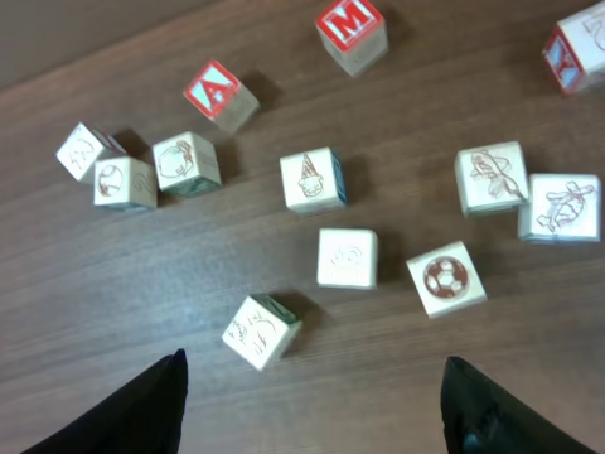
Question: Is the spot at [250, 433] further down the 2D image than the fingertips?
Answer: Yes.

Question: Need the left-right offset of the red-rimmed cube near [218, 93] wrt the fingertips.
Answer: Roughly 6.0 cm left.

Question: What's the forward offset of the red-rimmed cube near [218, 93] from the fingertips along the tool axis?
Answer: Approximately 19.3 cm.

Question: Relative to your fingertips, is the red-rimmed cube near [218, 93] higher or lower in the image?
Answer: The red-rimmed cube near [218, 93] is higher in the image.

